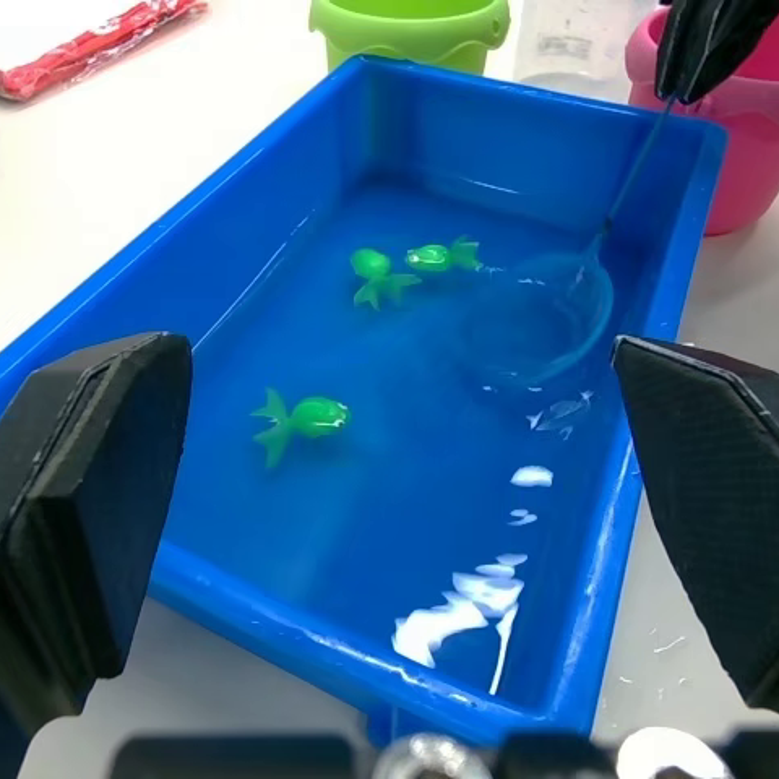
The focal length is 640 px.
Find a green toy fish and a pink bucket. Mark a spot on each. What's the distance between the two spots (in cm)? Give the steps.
Green toy fish: at (435, 258), depth ≈ 32.1 cm
Pink bucket: at (760, 120), depth ≈ 29.6 cm
Offset across the image ≈ 16.1 cm
Depth offset = 32.1 − 29.6 = 2.5 cm
Total distance = √(offset across the image² + depth offset²) = √(16.1² + 2.5²) = 16.3 cm
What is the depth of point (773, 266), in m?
0.338
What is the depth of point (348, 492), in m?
0.237
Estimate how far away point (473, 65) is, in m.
0.347
